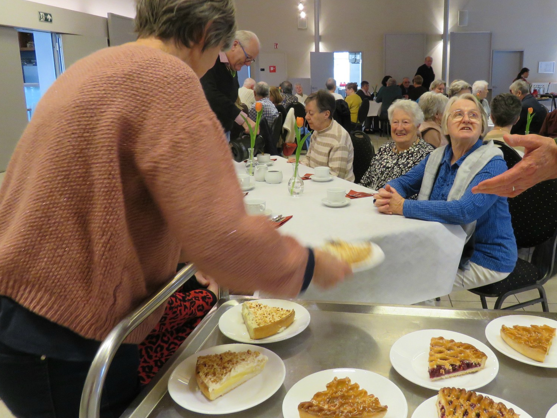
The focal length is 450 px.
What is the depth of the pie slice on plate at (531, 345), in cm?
98.1
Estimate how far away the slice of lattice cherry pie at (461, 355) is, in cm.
91.7
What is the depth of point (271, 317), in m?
1.067
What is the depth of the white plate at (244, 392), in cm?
85.7
